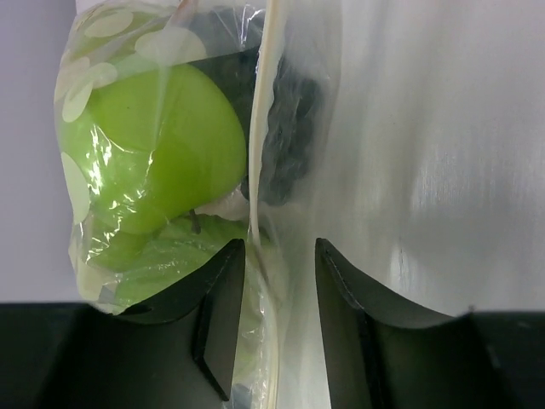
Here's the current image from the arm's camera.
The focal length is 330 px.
Input: How far is point (8, 199) from where the picture was taken? Reply in plain English.
Output: Somewhere near 468 mm.
Input: Need to know if point (106, 249) is further from the camera than point (51, 182).
Output: No
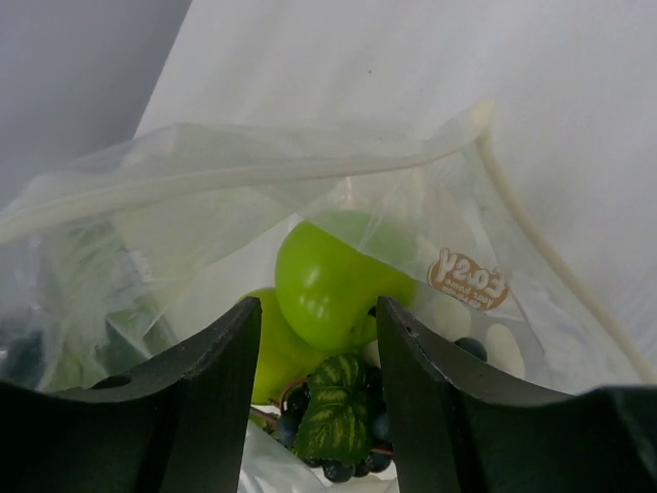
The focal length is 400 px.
Input: How far is point (622, 305) from where the picture was taken? Reply in plain English.
Output: Somewhere near 186 mm.
Input: Need to know if point (204, 22) is further from the camera than point (76, 81).
Output: No
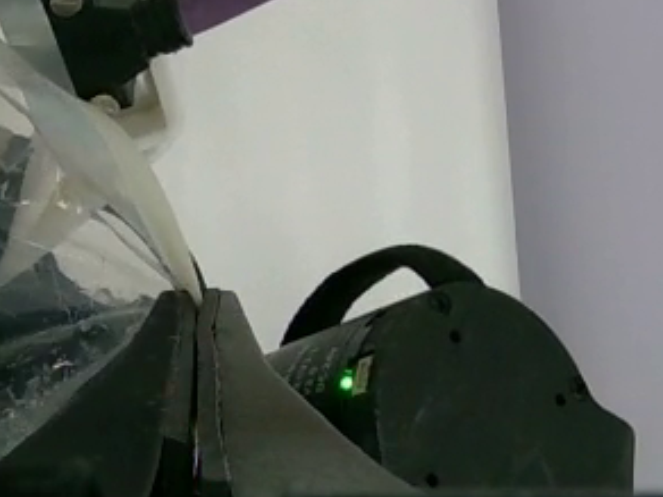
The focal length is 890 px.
Input: How far is point (44, 46) from where the picture was taken? Reply in plain English.
Output: Somewhere near 145 mm.
Input: Need to know if point (482, 114) is further from the camera than point (248, 280).
Output: Yes
